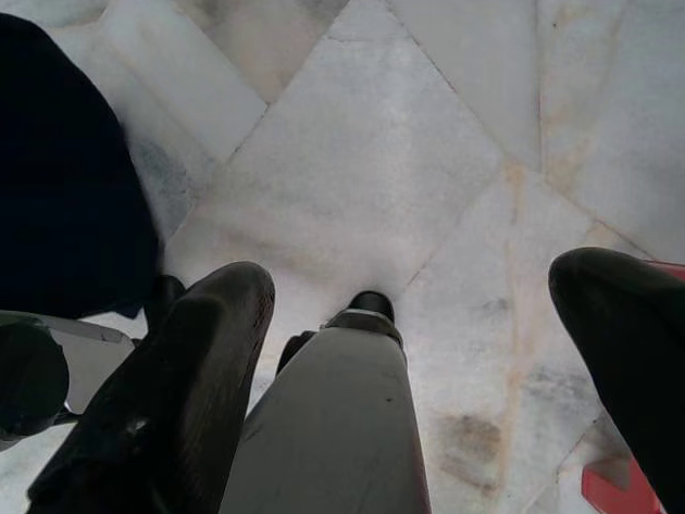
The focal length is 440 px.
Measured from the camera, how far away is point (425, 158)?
23.51 inches

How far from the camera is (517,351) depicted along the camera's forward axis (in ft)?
1.96

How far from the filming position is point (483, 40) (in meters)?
0.58

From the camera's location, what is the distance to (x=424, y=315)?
1.996ft

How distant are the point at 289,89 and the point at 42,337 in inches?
17.11

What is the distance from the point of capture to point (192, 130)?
629mm

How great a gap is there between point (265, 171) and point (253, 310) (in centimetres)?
55.3

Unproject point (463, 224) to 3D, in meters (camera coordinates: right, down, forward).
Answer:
(0.166, -0.045, 0.596)

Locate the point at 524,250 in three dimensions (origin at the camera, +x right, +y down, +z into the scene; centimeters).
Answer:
(24.7, -0.9, 59.0)

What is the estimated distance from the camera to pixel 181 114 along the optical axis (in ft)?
2.07

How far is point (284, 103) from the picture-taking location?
613 millimetres

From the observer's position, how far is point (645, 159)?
570mm

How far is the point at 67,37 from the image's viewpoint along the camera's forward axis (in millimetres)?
645

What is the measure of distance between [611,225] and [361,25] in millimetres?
433

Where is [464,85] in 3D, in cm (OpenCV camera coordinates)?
(16.6, -23.2, 58.7)

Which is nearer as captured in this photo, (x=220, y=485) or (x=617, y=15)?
(x=220, y=485)

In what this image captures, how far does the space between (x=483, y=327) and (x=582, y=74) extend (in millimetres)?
362

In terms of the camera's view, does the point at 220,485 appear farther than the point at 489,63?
No

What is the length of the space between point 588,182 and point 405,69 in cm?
28.9

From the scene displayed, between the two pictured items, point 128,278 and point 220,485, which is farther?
point 128,278

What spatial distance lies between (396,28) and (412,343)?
43.4 centimetres
